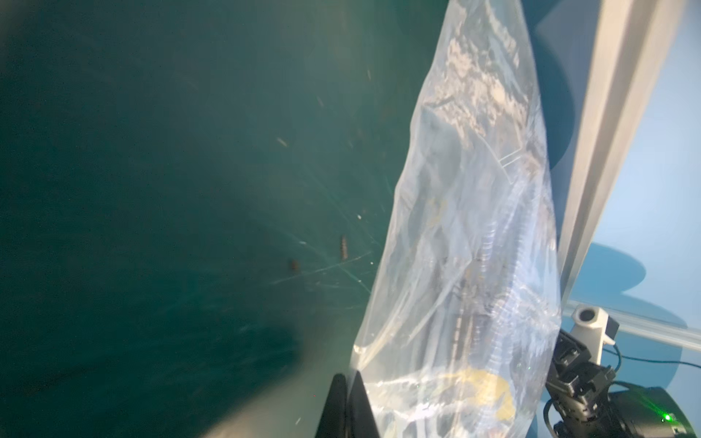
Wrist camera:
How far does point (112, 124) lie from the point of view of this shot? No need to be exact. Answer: 5 cm
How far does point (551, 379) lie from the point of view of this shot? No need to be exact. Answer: 32 cm
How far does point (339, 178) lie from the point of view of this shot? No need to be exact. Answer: 9 cm
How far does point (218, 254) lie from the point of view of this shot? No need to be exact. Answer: 7 cm
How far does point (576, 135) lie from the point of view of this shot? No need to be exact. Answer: 19 cm
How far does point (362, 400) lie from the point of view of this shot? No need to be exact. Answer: 8 cm
